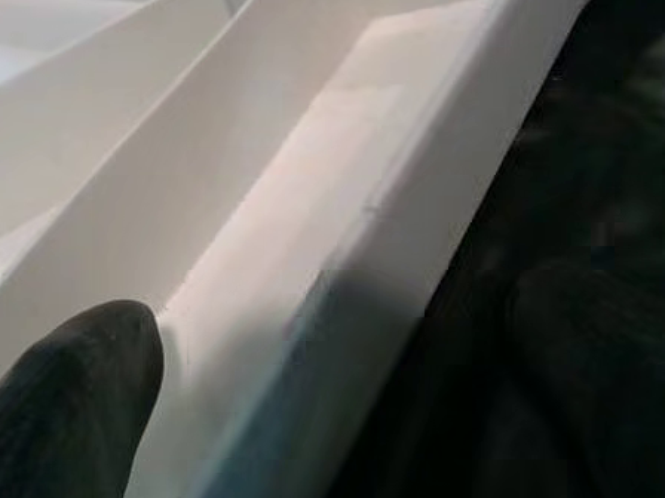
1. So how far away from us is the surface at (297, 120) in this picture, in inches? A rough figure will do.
roughly 6 in
